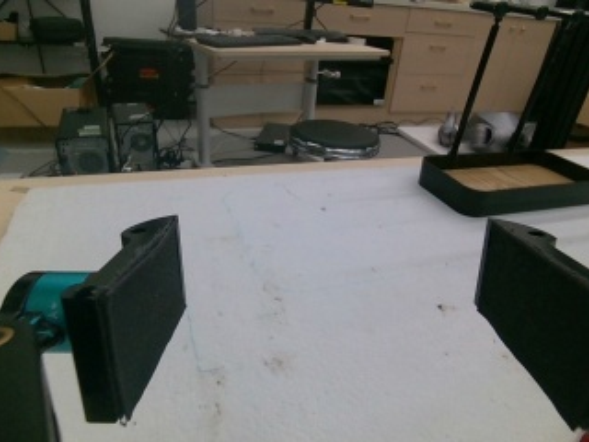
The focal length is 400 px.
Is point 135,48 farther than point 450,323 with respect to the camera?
Yes

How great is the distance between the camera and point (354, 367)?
231 millimetres

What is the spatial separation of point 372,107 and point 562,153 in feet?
8.73

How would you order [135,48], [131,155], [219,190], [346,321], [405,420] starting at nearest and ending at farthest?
[405,420]
[346,321]
[219,190]
[131,155]
[135,48]

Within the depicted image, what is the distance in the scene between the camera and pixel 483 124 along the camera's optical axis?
100.32 inches

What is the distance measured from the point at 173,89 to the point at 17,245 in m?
2.55

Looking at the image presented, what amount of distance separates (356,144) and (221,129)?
1.55m

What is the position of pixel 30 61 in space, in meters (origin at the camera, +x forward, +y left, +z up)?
(2.593, 1.753, 1.058)

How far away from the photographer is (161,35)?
2727 millimetres

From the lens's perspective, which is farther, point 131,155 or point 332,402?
point 131,155

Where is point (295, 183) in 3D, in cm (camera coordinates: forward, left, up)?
(44.4, -0.1, 4.2)

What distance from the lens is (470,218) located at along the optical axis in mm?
406

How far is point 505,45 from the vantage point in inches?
112.46

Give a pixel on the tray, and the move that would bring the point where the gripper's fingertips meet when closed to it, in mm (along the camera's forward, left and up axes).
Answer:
[455, 190], offset (301, -157, 38)

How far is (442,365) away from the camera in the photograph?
0.778 feet

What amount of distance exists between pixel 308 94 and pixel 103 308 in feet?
7.02

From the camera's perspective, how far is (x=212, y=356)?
229 millimetres

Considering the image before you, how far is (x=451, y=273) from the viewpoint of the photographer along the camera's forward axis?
1.048ft
